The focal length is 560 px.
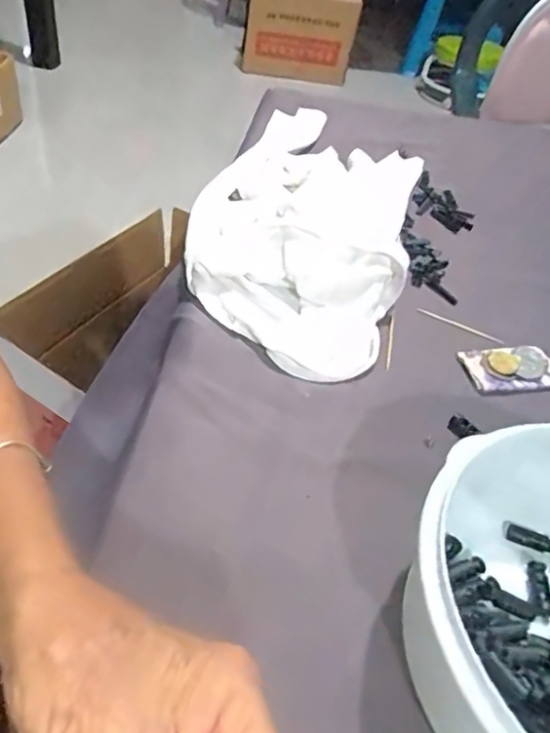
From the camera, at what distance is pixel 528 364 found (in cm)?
39.4

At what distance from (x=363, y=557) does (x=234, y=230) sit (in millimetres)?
259

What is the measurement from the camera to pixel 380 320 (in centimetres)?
41.3

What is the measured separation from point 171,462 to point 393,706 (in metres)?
0.155

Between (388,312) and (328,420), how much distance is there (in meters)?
0.118

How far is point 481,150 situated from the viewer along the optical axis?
0.622 meters

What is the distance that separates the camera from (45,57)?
1.901m

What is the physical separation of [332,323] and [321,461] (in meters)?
0.107

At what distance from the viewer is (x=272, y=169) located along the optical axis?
0.510m

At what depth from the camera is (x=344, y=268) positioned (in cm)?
40.8

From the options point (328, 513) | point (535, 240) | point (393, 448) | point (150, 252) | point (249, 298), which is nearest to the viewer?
point (328, 513)

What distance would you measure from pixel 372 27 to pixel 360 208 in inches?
96.28

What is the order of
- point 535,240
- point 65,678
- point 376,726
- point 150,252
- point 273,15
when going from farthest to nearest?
point 273,15 → point 150,252 → point 535,240 → point 376,726 → point 65,678

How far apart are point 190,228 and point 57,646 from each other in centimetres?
33.5

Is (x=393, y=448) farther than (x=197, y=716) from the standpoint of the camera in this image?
Yes

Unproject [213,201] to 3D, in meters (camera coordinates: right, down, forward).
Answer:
(-0.054, -0.143, 0.468)

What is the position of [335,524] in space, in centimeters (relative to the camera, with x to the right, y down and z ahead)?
(3.1, 8.3, 30.5)

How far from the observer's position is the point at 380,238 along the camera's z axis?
414 millimetres

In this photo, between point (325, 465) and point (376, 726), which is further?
point (325, 465)

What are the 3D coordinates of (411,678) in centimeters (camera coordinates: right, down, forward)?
(5.7, 13.2, 25.3)

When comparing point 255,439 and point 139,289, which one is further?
point 139,289

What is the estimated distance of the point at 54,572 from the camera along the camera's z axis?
201 mm

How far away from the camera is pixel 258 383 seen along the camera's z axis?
1.204 ft
